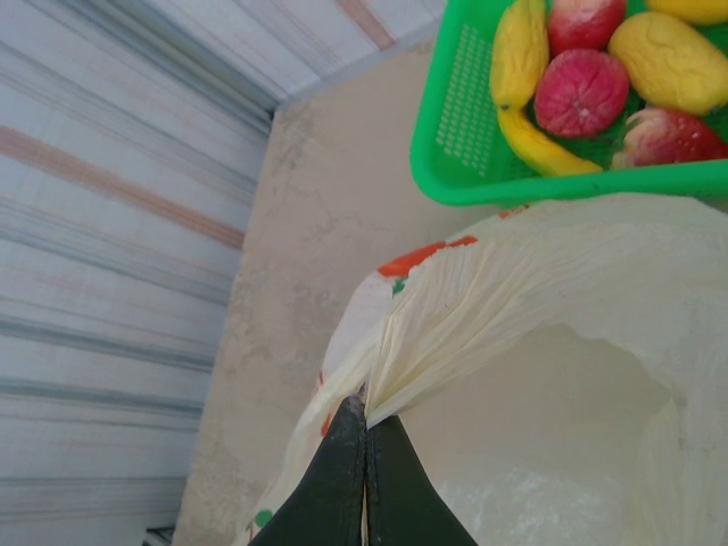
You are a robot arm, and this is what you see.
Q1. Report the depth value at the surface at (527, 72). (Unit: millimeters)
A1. 382

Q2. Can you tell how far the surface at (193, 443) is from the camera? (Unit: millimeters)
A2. 723

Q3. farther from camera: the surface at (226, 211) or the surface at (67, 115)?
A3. surface at (226, 211)

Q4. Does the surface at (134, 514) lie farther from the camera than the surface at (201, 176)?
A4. nope

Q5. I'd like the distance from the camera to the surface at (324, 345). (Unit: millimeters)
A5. 535

